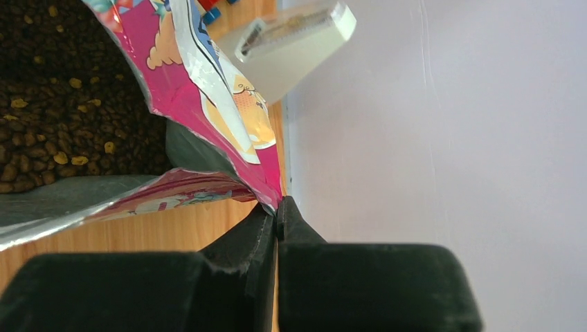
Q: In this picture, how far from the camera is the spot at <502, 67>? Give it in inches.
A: 12.3
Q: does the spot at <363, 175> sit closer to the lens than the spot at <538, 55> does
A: no
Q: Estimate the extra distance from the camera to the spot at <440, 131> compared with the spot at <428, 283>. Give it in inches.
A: 12.8
